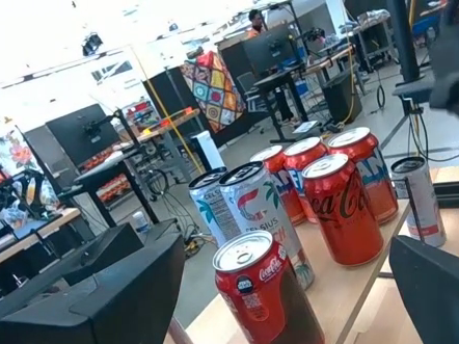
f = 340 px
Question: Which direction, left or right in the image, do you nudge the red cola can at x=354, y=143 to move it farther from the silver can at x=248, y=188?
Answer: right

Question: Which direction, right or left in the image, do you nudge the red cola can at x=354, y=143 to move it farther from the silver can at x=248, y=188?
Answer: right

